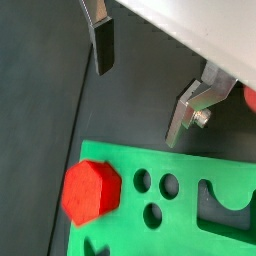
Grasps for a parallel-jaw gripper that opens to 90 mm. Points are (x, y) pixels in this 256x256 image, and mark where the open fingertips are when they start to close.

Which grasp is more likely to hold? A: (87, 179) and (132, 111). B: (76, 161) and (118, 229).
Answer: B

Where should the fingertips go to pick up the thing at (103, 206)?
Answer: [[94, 150], [99, 233]]

